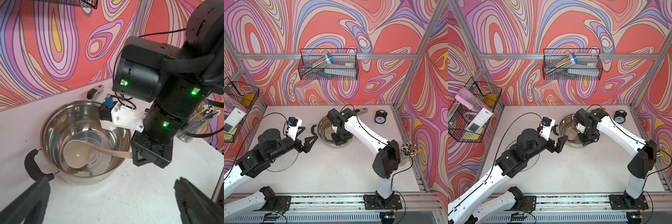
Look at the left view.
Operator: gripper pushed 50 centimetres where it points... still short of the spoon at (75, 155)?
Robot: no
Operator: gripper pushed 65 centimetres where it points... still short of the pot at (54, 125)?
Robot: no
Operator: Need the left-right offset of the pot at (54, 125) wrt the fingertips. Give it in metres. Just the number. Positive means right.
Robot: -0.183
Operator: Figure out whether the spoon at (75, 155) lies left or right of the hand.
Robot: left
